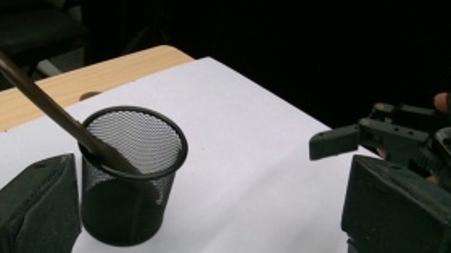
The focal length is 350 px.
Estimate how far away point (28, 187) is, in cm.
8.2
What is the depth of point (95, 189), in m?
0.285
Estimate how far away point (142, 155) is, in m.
0.344
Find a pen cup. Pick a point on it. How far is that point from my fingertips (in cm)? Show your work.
Where the fingertips would meet: at (221, 180), depth ≈ 11.2 cm
Pen cup: at (124, 197), depth ≈ 28.1 cm
Forward = object depth − fingertip depth = 28.1 − 11.2 = 16.9 cm
Right of the fingertips ≈ -6.2 cm
Down from the fingertips ≈ 1.6 cm
Distance = √(forward² + right² + down²) = √(16.9² + (-6.2)² + 1.6²) = 18.1 cm
